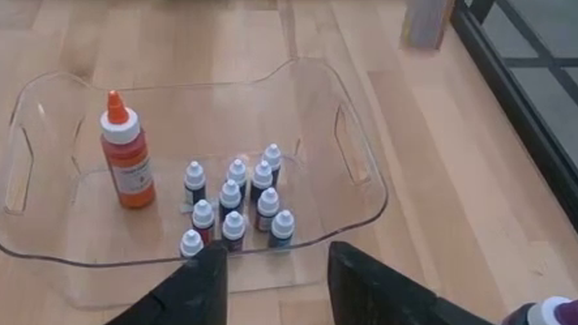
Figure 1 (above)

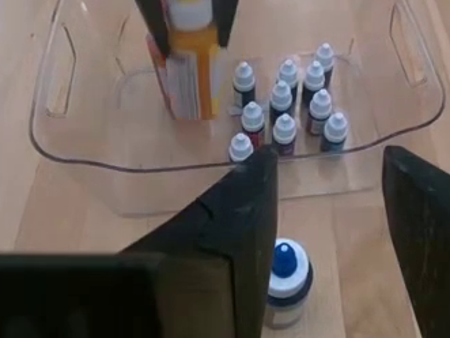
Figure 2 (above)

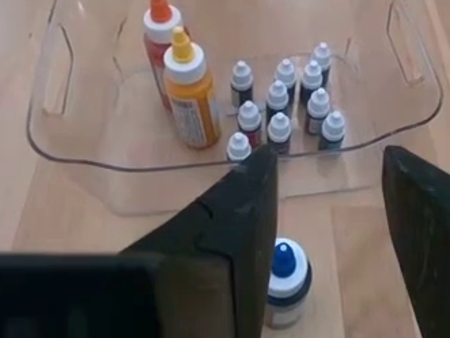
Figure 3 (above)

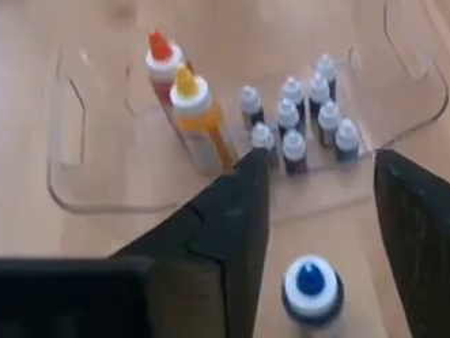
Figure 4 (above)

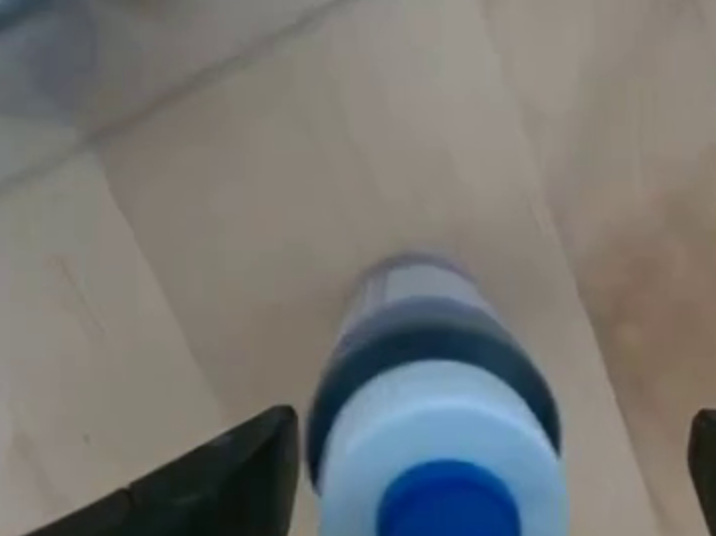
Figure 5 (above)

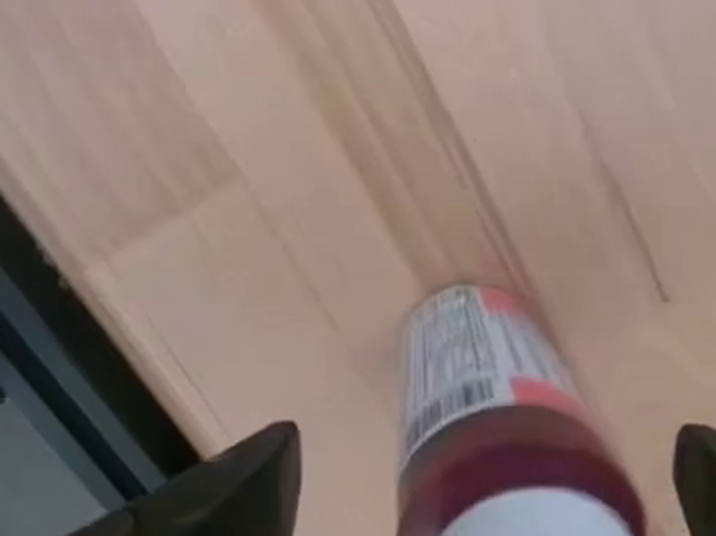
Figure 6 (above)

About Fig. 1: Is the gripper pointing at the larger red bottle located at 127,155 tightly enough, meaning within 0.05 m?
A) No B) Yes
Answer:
A
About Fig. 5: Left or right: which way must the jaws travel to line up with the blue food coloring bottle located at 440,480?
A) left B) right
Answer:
A
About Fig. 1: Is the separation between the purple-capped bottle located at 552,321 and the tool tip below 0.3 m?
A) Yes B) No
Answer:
A
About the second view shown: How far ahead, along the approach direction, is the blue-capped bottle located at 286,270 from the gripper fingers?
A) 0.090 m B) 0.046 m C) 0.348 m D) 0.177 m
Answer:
A
